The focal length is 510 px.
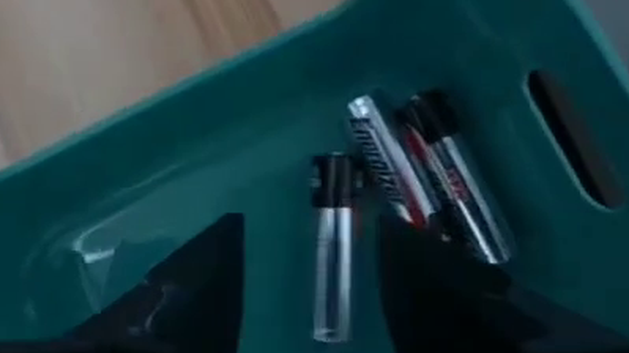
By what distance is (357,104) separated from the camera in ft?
0.47

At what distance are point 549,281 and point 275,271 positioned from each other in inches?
2.77

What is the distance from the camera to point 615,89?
0.10m

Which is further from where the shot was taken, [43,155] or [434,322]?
[43,155]

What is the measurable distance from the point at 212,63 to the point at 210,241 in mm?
81

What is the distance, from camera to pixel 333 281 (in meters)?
0.14

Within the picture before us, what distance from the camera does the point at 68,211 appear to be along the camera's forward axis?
5.45 inches

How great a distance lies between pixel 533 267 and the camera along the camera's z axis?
0.460 ft

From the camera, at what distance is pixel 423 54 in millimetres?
132

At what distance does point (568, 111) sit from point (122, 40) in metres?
0.12

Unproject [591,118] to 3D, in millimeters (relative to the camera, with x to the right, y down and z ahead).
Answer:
(54, -11, 106)

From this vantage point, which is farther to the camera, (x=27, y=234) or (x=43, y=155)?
(x=27, y=234)

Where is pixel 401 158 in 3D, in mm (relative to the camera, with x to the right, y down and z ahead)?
(23, -5, 141)

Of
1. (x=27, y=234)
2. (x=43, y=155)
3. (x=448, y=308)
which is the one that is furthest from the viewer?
(x=27, y=234)

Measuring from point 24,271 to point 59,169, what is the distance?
0.04m

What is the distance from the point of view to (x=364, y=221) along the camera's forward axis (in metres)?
0.15

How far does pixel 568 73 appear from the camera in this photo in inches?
4.15

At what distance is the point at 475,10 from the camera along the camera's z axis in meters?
0.11

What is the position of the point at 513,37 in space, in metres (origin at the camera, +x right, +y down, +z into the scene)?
(0.041, -0.029, 0.110)

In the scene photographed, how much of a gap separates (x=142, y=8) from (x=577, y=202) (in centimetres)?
12.9

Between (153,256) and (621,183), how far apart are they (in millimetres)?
114

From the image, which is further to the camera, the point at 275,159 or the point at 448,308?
the point at 275,159

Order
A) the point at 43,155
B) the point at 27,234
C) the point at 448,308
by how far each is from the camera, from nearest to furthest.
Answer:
the point at 448,308 → the point at 43,155 → the point at 27,234
